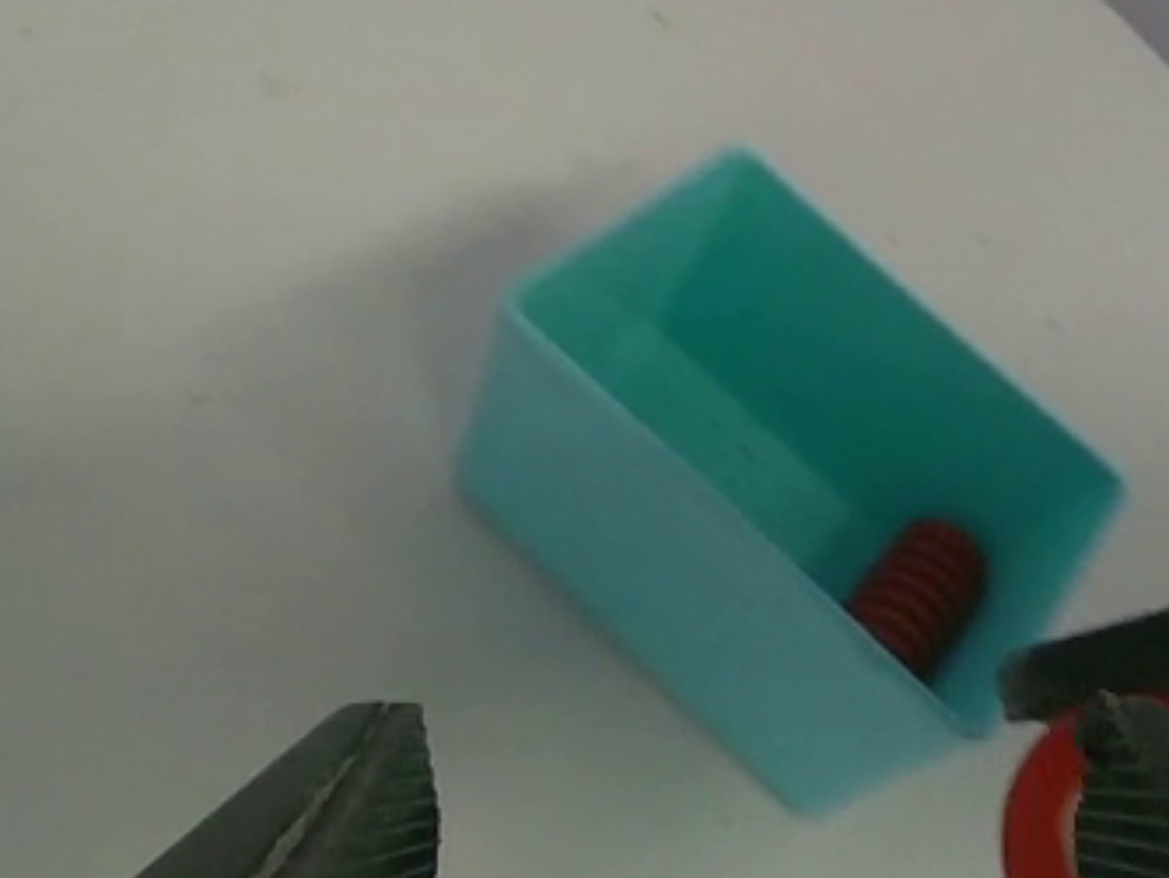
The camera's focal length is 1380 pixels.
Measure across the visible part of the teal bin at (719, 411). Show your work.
Real span: about 12.0 cm
Opposite edges: (623, 647), (930, 317)
Span in the image = sqrt((930 - 623)^2 + (647 - 317)^2) = 451 px
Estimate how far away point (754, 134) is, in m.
0.509
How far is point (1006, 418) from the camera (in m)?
0.373
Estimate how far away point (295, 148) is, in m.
0.401
